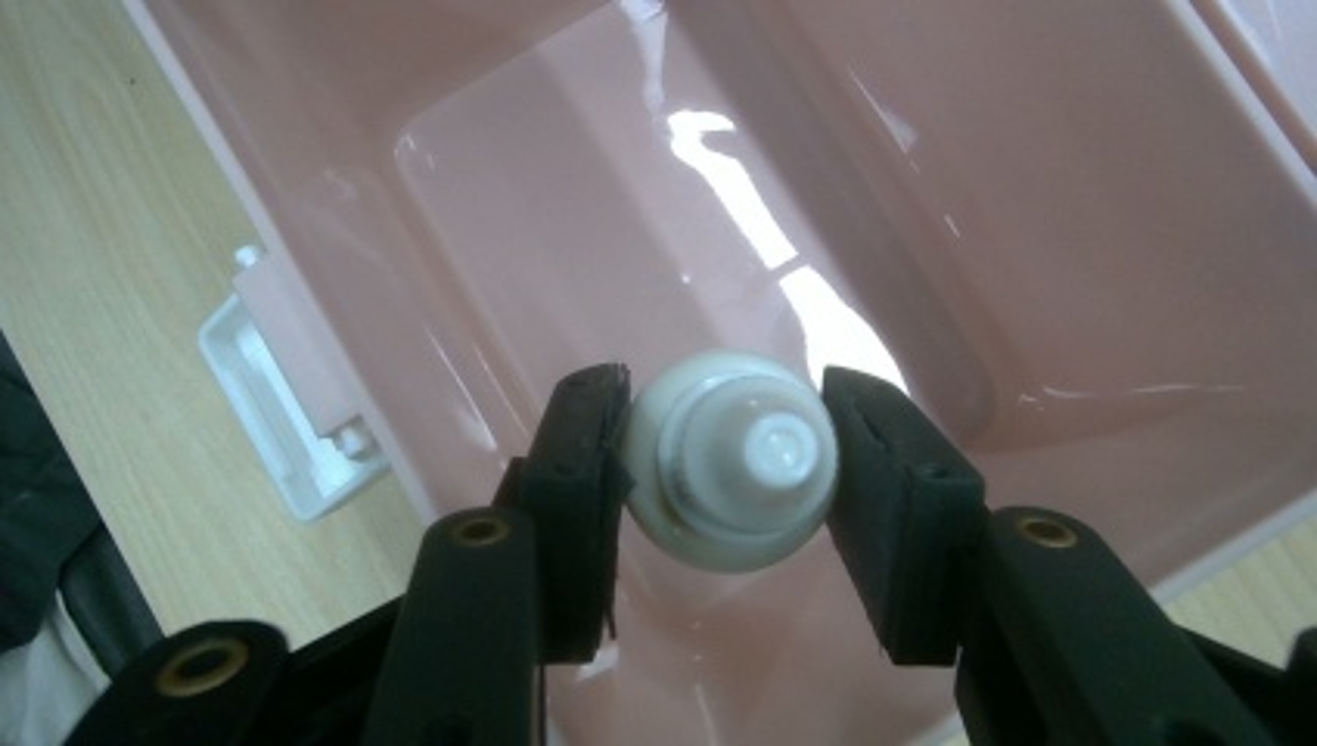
Looking through the camera, the white bottle near <731, 458> is about 8 cm away.
Width-wise, the white bottle near <731, 458> comes in at 3 cm.
